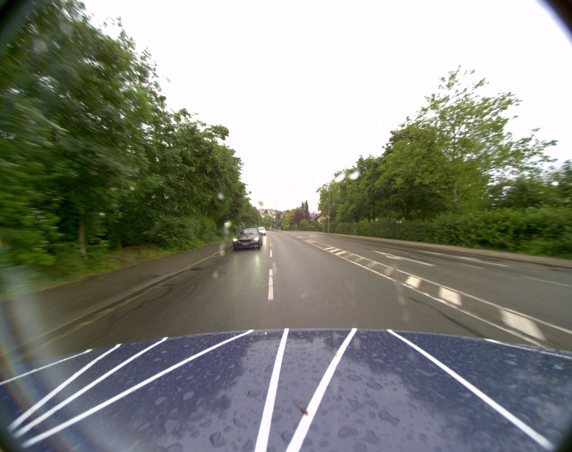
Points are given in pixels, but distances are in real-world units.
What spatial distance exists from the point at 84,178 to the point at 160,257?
17.0 ft

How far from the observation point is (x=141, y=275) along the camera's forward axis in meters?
6.96

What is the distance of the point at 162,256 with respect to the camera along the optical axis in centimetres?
1088

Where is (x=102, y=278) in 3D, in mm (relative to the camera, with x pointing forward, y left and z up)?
(6421, 5889, -1595)

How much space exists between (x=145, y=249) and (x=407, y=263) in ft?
45.2

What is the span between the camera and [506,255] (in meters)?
10.6

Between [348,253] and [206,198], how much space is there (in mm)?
9811

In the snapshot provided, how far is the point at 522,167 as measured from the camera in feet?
50.2

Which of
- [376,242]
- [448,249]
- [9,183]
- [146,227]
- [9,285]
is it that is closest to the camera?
[9,183]

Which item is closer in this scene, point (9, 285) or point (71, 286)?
point (9, 285)

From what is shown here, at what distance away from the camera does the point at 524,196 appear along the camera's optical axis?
1144 centimetres

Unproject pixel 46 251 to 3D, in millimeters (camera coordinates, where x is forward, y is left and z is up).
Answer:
(5994, 7197, -696)

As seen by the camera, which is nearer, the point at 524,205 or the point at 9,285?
the point at 9,285

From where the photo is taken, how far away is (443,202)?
67.4 feet

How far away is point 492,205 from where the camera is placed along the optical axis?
12.9 metres

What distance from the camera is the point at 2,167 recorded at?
391 cm

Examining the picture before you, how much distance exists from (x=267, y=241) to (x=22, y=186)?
59.3ft

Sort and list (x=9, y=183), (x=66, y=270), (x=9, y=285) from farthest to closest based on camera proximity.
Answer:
(x=66, y=270) > (x=9, y=285) > (x=9, y=183)

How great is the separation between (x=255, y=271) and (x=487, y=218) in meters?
14.1

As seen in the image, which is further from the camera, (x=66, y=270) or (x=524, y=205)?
(x=524, y=205)

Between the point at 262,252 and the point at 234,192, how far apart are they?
14324 mm

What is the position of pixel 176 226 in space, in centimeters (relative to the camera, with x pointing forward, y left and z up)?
(1188, 655, 8)

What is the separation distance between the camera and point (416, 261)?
9.16 metres
